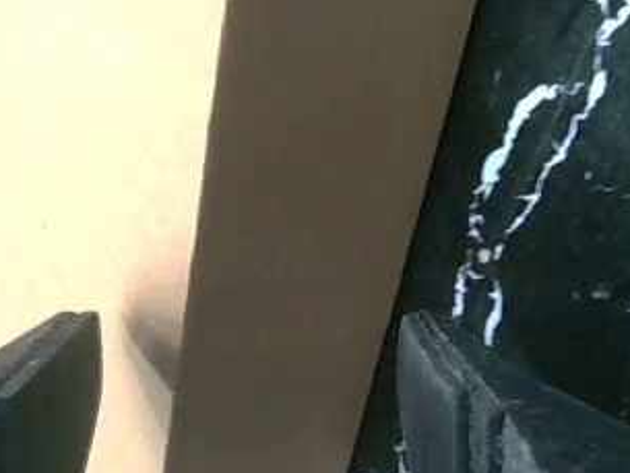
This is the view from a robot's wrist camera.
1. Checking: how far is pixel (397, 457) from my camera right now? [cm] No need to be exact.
19 centimetres
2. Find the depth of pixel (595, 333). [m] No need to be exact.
0.14 metres
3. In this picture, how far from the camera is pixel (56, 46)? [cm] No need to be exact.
16 centimetres
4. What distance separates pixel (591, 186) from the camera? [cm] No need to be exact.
14 centimetres
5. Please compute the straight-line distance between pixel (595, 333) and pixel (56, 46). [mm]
114 millimetres
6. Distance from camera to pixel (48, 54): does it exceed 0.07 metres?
yes
